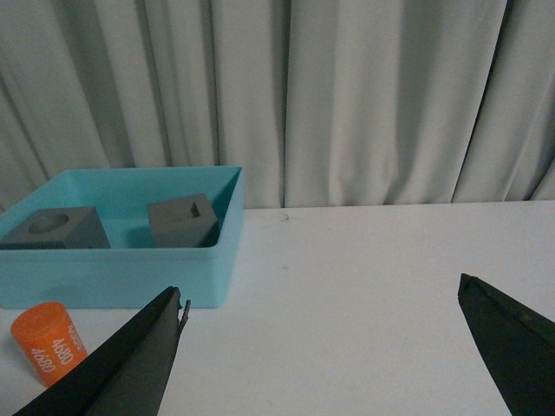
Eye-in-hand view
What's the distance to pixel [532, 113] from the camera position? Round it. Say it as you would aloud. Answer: fifty-five centimetres
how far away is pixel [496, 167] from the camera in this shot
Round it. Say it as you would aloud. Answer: sixty-one centimetres
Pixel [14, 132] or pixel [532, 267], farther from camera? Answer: pixel [14, 132]
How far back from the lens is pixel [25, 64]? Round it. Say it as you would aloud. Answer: fifty-one centimetres
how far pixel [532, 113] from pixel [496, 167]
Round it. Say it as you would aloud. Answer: ten centimetres
